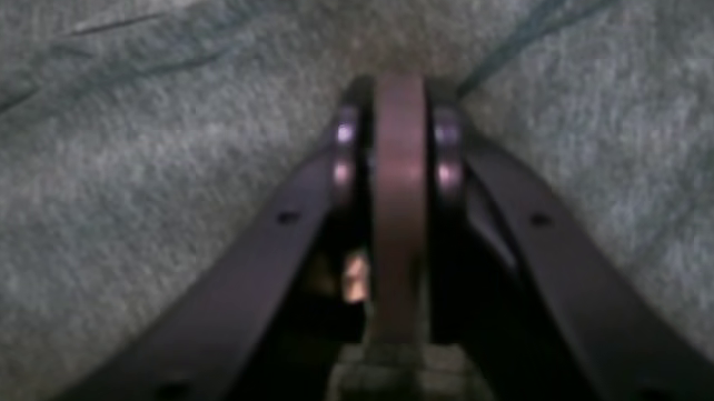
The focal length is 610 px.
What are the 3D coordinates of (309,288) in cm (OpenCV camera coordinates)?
(-0.6, 1.1, 8.0)

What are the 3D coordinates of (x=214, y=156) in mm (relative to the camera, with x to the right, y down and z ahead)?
(-31, -10, 136)

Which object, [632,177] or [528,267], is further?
[632,177]

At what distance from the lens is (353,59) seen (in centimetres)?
13.1

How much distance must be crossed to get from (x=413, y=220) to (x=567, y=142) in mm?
54

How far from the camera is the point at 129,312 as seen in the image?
0.137 m

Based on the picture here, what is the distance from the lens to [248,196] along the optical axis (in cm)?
13.6

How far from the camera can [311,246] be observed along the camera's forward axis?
8.0cm

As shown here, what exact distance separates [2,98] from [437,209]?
0.110m

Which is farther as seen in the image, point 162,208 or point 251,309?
point 162,208

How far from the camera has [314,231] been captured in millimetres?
82

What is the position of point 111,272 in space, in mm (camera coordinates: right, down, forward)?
(-52, 15, 137)

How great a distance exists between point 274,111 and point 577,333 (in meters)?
0.090

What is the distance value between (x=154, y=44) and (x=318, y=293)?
0.254 ft

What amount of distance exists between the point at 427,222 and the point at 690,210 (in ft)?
0.213

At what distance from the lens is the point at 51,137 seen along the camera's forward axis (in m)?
0.142

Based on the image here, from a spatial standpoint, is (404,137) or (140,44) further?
(140,44)

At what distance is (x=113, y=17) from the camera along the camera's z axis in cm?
13.8

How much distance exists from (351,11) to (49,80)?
0.228 feet

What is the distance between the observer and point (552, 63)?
0.126m

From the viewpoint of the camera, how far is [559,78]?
4.93 inches
